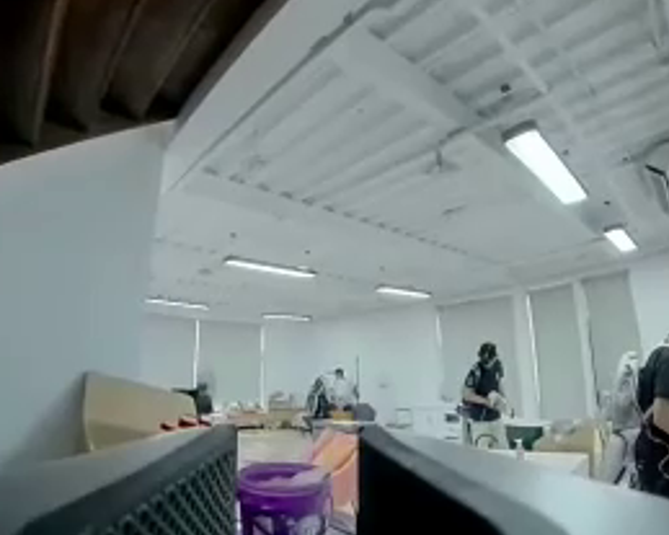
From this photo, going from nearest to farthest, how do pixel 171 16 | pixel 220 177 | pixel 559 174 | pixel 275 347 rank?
1. pixel 171 16
2. pixel 559 174
3. pixel 220 177
4. pixel 275 347

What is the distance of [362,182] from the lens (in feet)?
9.764

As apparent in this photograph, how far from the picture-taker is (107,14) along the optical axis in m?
0.970

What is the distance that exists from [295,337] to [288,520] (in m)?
5.318

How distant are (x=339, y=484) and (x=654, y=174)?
3498mm

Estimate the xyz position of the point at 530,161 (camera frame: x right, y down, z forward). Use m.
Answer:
(1.101, -0.573, 2.032)

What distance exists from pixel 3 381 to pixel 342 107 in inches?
84.92

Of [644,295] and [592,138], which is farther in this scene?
[644,295]

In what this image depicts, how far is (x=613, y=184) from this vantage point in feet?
8.917

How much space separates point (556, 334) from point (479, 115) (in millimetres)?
3441

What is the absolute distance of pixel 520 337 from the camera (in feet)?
15.399

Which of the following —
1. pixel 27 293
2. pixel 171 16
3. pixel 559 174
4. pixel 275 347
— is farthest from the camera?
pixel 275 347

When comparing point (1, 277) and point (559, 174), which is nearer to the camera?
point (1, 277)

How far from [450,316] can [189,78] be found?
4.456m

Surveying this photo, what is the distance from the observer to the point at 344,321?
567.3 centimetres

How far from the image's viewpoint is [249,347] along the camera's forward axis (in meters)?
5.808

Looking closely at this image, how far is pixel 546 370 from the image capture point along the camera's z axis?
4531 mm

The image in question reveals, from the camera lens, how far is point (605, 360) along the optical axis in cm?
407.5

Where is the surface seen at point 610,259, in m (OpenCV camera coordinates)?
(3.251, -0.050, 4.152)

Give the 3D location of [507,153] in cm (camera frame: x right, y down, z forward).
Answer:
(111.0, -70.7, 234.2)

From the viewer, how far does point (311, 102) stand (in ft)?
6.744

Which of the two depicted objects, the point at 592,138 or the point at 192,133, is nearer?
the point at 192,133

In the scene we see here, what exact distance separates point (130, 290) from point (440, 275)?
158.28 inches
